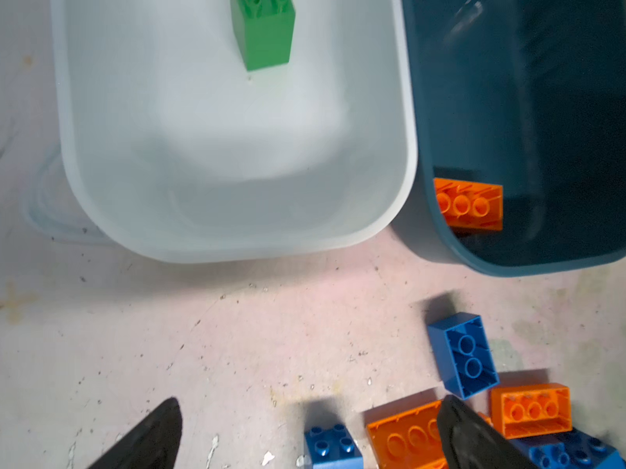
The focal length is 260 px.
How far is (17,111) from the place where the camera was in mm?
170

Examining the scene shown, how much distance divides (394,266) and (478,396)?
4.78 inches

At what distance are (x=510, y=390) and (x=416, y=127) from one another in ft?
0.67

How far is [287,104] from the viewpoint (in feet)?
0.66

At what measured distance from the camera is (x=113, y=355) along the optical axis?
6.38 inches

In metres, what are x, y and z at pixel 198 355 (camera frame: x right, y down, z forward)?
(-0.078, 0.076, 0.171)

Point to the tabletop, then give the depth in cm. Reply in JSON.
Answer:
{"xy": [146, 324], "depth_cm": 16.8}

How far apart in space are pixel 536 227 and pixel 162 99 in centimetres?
30.3

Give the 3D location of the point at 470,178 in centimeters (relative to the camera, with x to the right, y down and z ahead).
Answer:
(13.0, -4.2, 22.3)

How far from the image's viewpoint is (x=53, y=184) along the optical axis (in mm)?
169

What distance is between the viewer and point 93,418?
0.510 feet

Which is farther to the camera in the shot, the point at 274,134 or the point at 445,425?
the point at 274,134

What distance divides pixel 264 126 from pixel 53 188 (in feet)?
0.46

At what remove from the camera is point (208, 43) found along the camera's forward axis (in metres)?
0.20

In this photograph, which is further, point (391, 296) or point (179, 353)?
point (391, 296)

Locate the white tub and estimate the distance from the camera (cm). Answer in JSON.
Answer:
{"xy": [227, 162], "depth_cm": 18.8}

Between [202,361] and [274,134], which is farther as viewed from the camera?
[274,134]

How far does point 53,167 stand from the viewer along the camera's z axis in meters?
0.17

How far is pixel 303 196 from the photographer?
7.69 inches
